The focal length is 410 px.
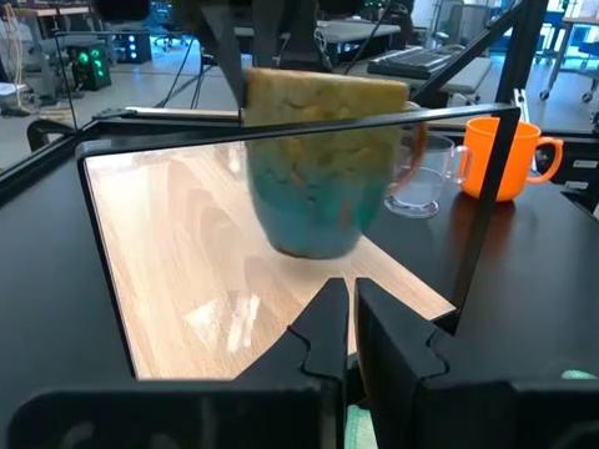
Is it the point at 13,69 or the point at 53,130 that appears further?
the point at 13,69

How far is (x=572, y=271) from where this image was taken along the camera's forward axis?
38.5 centimetres

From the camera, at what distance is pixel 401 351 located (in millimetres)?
66

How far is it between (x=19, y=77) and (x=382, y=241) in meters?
4.39

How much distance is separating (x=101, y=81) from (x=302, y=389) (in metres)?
4.72

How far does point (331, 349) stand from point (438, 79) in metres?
0.73

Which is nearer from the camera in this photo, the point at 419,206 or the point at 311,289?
the point at 311,289

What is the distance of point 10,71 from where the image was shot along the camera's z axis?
149.21 inches

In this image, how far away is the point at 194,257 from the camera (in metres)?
0.31

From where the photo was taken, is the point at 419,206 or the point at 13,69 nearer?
the point at 419,206

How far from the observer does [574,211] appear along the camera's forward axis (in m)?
0.50

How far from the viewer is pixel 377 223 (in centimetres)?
45.7

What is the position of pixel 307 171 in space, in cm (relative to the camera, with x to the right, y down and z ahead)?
(0.5, -2.9, 22.0)

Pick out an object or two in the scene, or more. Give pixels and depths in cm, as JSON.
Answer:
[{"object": "mug", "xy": [317, 168], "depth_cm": 21.8}]

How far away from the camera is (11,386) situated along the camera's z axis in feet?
0.85

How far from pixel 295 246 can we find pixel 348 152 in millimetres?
75

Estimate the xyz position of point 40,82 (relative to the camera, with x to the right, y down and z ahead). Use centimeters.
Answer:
(-236.8, -129.5, 375.8)

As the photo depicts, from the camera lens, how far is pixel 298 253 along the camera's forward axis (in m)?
0.26
